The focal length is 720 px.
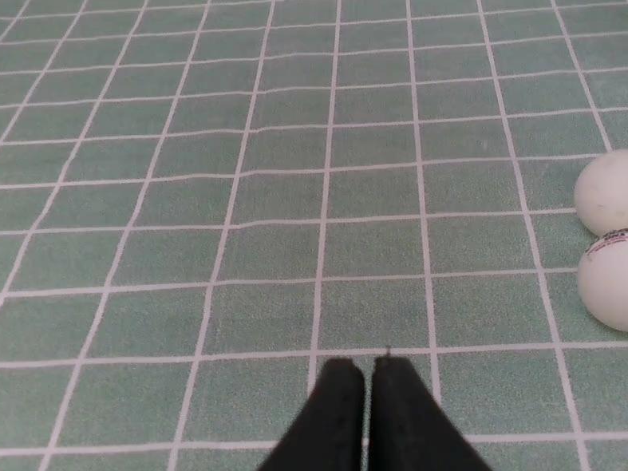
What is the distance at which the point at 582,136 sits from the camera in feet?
1.226

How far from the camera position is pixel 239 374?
0.289 meters

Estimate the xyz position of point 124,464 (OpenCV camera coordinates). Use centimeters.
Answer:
(-6.8, 8.3, 26.6)

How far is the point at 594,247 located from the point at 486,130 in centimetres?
13.2

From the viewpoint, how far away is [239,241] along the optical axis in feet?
1.130

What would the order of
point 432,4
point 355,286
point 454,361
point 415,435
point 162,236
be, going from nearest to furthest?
point 415,435, point 454,361, point 355,286, point 162,236, point 432,4

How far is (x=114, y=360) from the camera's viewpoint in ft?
0.988

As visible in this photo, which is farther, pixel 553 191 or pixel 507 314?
pixel 553 191

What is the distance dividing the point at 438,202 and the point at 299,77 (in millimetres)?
144

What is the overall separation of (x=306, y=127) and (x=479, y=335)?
0.564 feet

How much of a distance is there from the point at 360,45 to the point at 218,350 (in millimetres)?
249

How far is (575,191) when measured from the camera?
311 mm

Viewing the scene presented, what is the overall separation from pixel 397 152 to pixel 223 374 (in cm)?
15.8

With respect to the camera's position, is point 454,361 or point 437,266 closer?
point 454,361

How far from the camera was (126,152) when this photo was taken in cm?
40.8

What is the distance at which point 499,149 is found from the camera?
1.224 feet

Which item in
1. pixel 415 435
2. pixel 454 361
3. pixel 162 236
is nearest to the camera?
pixel 415 435

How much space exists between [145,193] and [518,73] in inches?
8.92

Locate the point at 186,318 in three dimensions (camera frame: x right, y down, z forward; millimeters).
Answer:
(-55, 36, 313)

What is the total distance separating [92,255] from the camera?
349 millimetres

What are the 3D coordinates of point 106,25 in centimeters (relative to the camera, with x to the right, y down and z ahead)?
(-14.8, -15.0, 52.4)

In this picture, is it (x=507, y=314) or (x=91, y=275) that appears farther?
(x=91, y=275)

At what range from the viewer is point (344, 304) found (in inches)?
12.17
